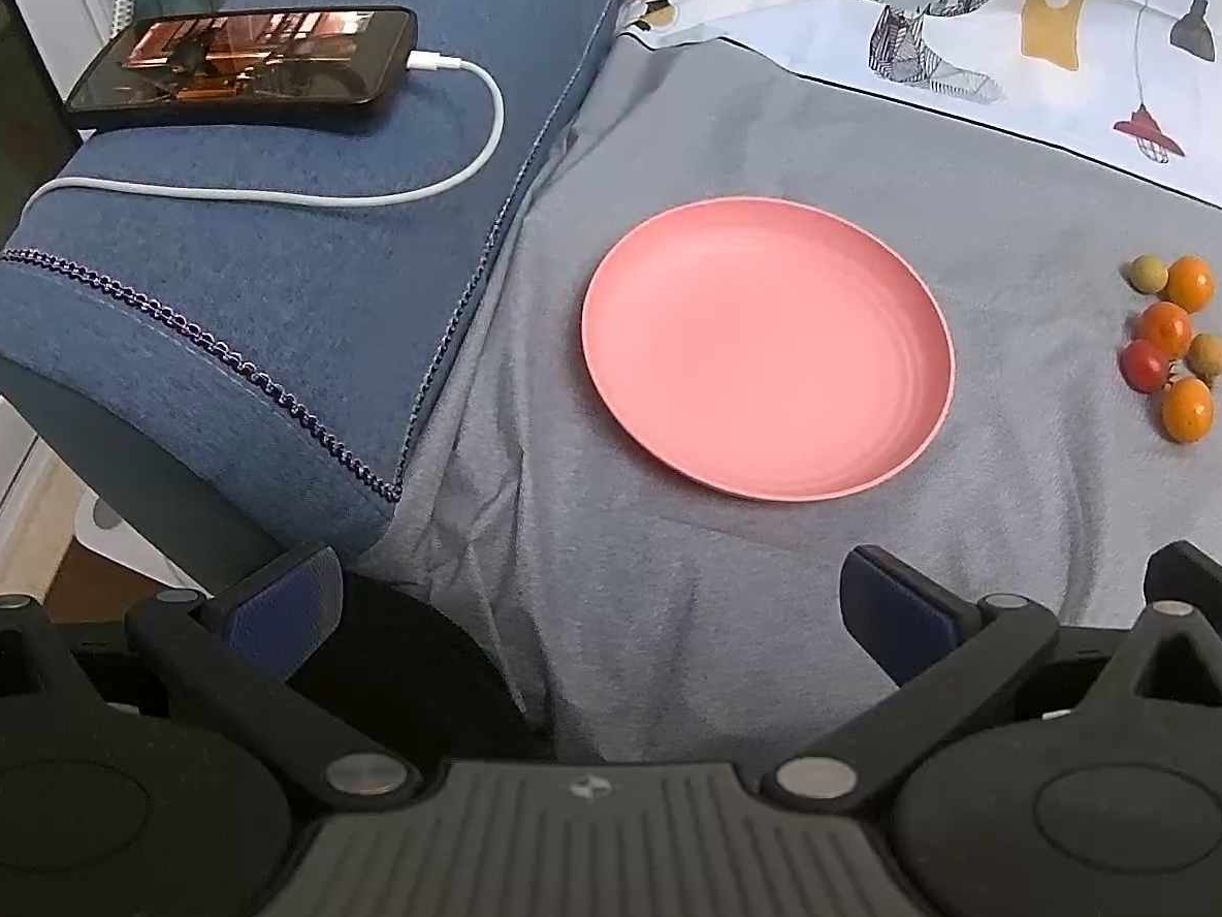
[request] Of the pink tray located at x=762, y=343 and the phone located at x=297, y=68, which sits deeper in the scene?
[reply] pink tray
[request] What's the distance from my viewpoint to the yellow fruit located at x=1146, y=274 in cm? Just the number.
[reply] 42.0
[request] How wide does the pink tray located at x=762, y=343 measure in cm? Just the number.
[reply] 19.3
